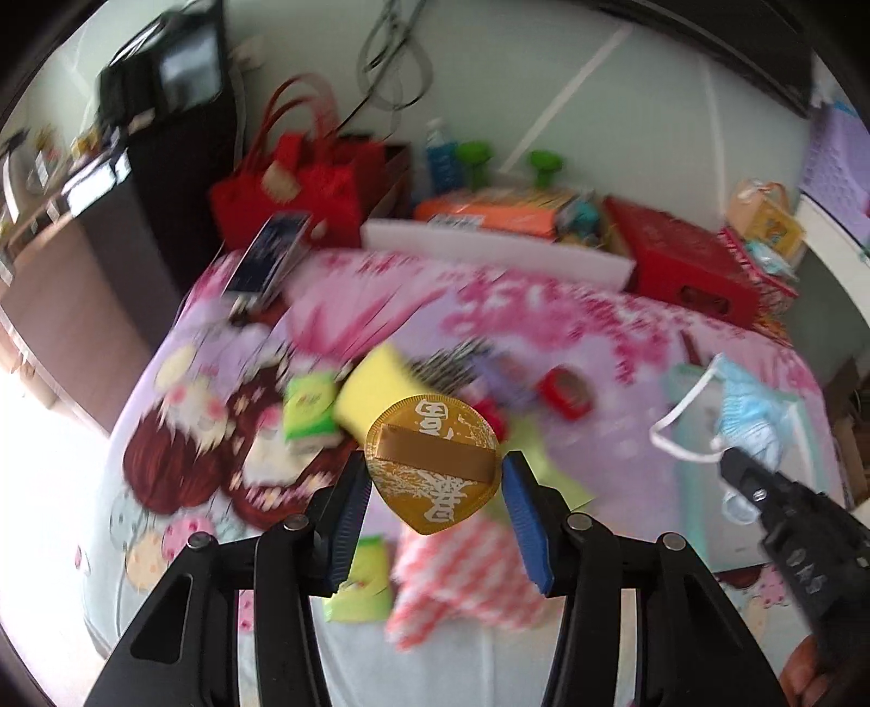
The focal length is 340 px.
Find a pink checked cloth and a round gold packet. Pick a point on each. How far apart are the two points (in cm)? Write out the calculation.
Pink checked cloth: at (463, 570), depth ≈ 18.3 cm
Round gold packet: at (433, 462), depth ≈ 11.4 cm
Gap in the image plane ≈ 9.4 cm
Depth gap = 18.3 - 11.4 = 6.9 cm
Total distance = √(gap in the image plane² + depth gap²) = √(9.4² + 6.9²) = 11.7 cm
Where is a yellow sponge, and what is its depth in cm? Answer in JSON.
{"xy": [381, 381], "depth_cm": 25.7}
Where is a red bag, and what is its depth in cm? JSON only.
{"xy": [333, 178], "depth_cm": 41.3}
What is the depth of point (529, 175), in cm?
61.9
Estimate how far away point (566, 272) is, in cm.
45.0
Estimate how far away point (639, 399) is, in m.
0.315
